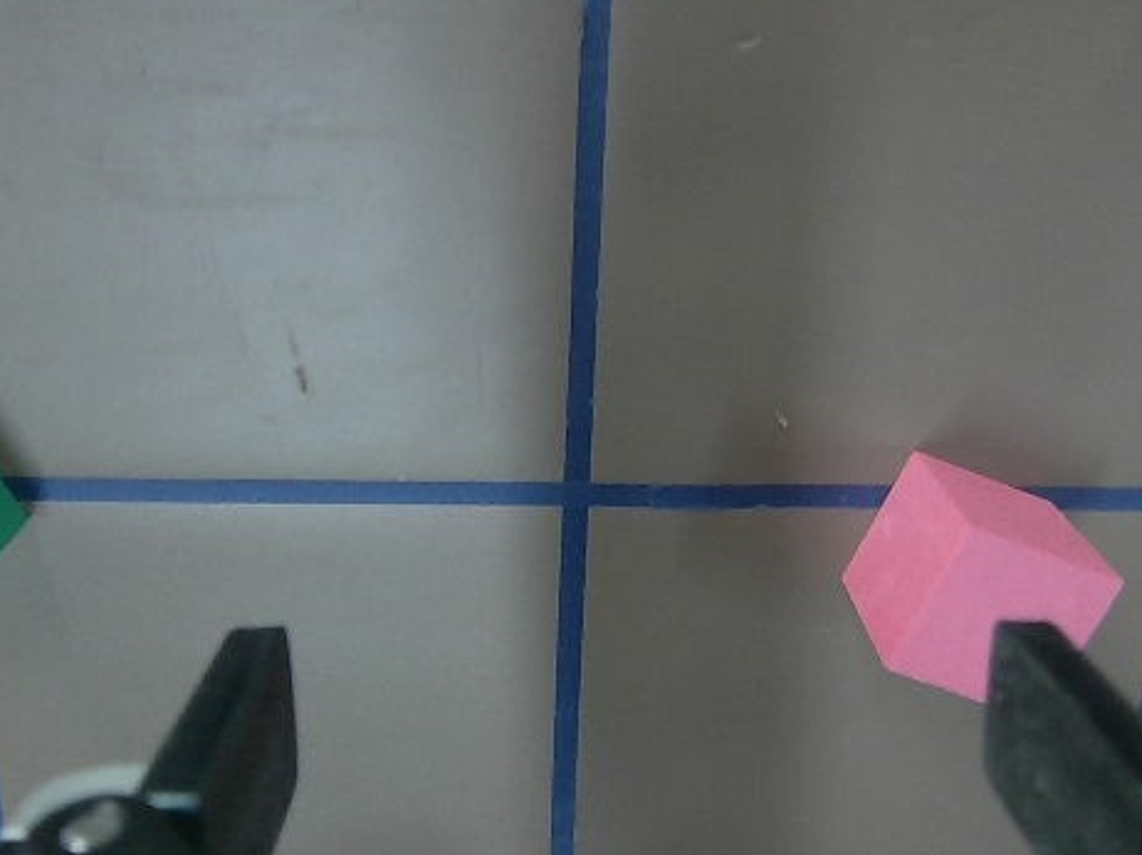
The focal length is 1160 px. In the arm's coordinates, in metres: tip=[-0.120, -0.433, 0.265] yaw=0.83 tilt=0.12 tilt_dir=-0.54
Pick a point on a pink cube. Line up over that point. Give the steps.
Pink cube: at (965, 549)
Going straight down, the gripper lands at: (583, 235)
Offset right in the picture ≈ 0.122 m
Offset up in the picture ≈ -0.095 m
Picture right, in the arm's axes = (cos(yaw), sin(yaw)) = (cos(0.83), sin(0.83)) = (0.675, 0.738)
Picture up, in the arm's axes = (-sin(yaw), cos(yaw)) = (-0.738, 0.675)
Move = offset right × picture right + offset up × picture up = 0.122 × (0.675, 0.738) + (-0.095) × (-0.738, 0.675) = (0.152, 0.026) m
Goal = tip + move = (-0.120, -0.433) + (0.152, 0.026) = (0.032, -0.407) m
Distance to move = √(0.152² + 0.026²) = 0.154 m
Already lined up (within 0.02 m)? 0.154 ≥ 0.02, so no
